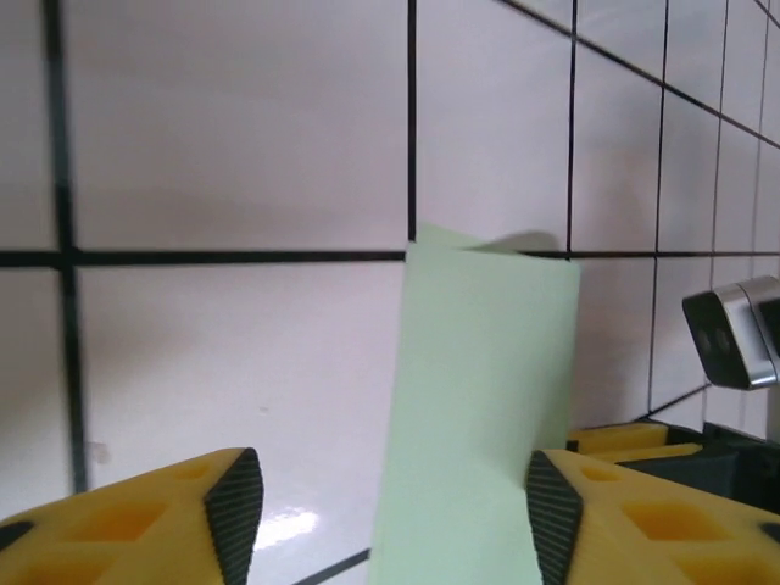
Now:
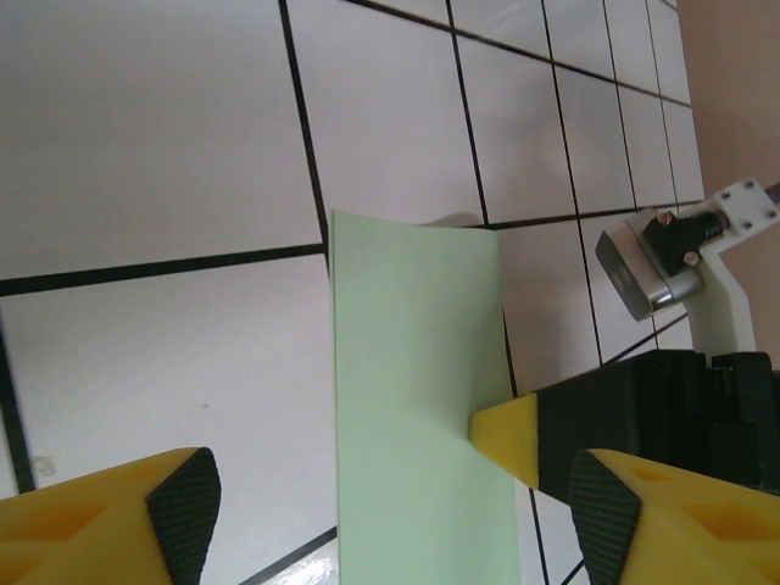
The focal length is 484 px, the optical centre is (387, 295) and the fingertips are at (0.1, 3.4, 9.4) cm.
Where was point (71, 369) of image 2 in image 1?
[138, 355]
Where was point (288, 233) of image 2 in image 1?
[377, 234]
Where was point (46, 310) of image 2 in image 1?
[123, 289]
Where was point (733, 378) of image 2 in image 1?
out of view
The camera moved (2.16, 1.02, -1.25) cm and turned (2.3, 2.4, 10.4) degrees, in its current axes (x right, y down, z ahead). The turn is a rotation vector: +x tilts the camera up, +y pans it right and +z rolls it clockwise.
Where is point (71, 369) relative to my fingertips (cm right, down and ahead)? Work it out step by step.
In image 1: (138, 355)
Lens distortion: small
With the camera's turn undone = (138, 355) rotated by (-2.3, -2.4, -10.4) degrees = (127, 424)
Disparity in x = 127 - 71 = 56 px
Pixels from centre = 127 - 387 = -260 px
Depth = (focal length * move right - pixels from centre * move ahead) / disparity = (484 * 2.16 - (-260) * (-1.25)) / 56 = (1045.44 - 325) / 56 = 720.44 / 56 = 12.9 cm
Right of the camera = (x - centre x) * depth / focal length = (71 - 387) * 12.9 / 484 = -8.4 cm
Down from the camera = (y - centre y) * depth / focal length = (369 - 295) * 12.9 / 484 = 2.0 cm
From the fingertips = (right, down, depth) - fingertips = (-8.4, 2.0, 12.9) - (0.1, 3.4, 9.4) = (-8.5, -1.4, 3.5) cm
If I closed now, would that point be between the fingertips? no
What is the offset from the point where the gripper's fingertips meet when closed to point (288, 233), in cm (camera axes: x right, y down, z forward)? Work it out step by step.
In image 1: (377, 234)
Lens distortion: small
With the camera's turn undone = (377, 234) rotated by (-2.3, -2.4, -10.4) degrees = (348, 258)
Disparity in x = 348 - 288 = 60 px
Pixels from centre = 348 - 387 = -39 px
Depth = (focal length * move right - pixels from centre * move ahead) / disparity = (484 * 2.16 - (-39) * (-1.25)) / 60 = (1045.44 - 48.75) / 60 = 996.69 / 60 = 16.6 cm
Right of the camera = (x - centre x) * depth / focal length = (288 - 387) * 16.6 / 484 = -3.4 cm
Down from the camera = (y - centre y) * depth / focal length = (233 - 295) * 16.6 / 484 = -2.1 cm
From the fingertips = (right, down, depth) - fingertips = (-3.4, -2.1, 16.6) - (0.1, 3.4, 9.4) = (-3.5, -5.5, 7.2) cm
If I closed now, would that point be between the fingertips? no
